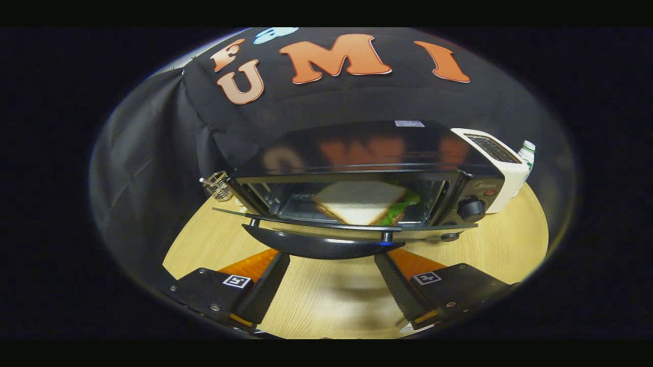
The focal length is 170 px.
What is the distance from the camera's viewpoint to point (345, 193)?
0.299 meters

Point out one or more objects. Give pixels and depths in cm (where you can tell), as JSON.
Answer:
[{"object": "curved door handle", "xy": [321, 245], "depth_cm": 10.9}, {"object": "black toaster oven", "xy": [367, 168]}]

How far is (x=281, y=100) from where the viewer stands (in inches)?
22.77

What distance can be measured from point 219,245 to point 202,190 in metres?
0.684

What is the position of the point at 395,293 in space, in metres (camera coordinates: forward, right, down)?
(0.087, 0.044, 0.081)

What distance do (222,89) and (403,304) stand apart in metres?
1.026

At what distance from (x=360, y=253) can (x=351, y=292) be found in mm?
185

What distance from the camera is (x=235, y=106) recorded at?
64.4cm

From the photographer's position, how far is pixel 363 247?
0.107 m

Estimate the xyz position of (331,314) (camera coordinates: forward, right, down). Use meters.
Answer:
(0.195, 0.001, 0.229)

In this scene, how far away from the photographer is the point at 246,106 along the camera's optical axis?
24.93 inches

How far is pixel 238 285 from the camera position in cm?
6.6

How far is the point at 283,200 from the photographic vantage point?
36.2 cm

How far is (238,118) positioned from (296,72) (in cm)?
44.6

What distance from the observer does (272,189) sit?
328 mm

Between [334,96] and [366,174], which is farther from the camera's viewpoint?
[334,96]

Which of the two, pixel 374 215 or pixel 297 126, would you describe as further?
pixel 297 126

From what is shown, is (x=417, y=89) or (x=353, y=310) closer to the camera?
(x=353, y=310)
